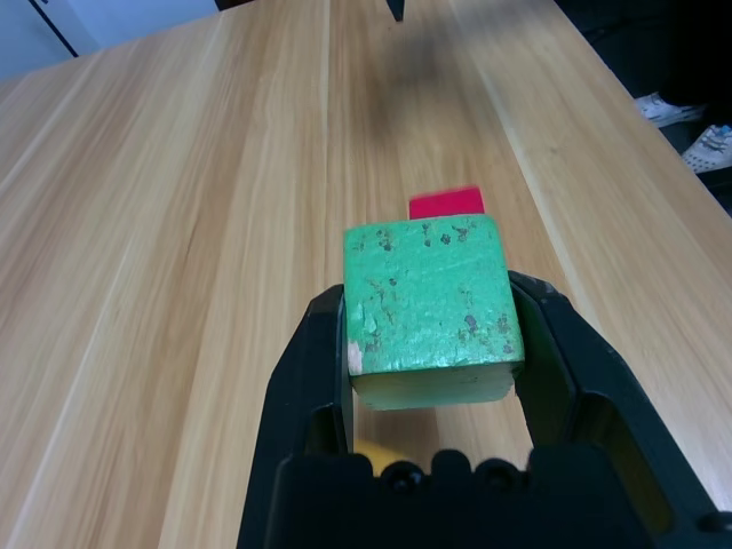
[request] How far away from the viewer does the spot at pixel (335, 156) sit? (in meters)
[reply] 0.36 m.
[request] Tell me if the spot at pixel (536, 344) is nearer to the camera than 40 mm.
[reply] No.
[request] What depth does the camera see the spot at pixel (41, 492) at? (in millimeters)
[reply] 241 mm.
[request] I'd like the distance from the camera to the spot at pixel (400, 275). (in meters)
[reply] 0.11 m.
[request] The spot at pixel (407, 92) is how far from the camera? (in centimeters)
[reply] 40 cm.
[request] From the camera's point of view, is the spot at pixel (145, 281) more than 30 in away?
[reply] No.
